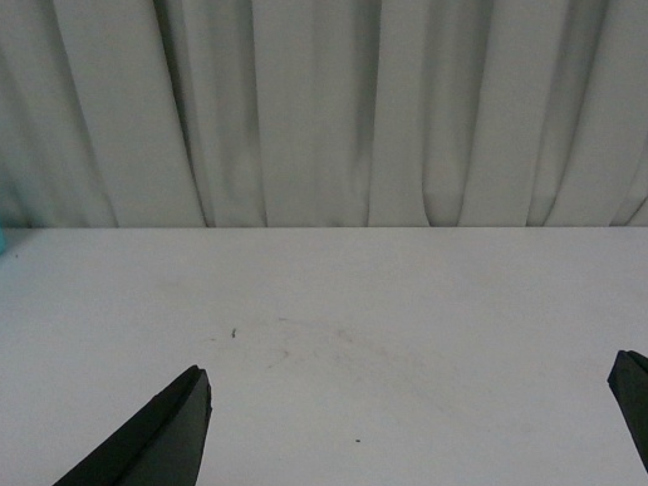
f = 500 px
Find the distance between the spot at (83, 147) and the camera.
Answer:
about 641 mm
Find the distance between the spot at (494, 49) and the camera.
Answer:
about 542 mm
Find the distance between the spot at (567, 368) and the camera.
Answer:
about 451 mm
Find the distance between the spot at (430, 24) and the camera.
Answer:
about 536 mm
Find the distance between the spot at (600, 328) and the camera.
Answer:
about 501 mm
Find the distance between the spot at (294, 397) and the camera.
Answer:
about 437 mm
Range to the spot at (132, 362)?
Answer:
about 488 mm
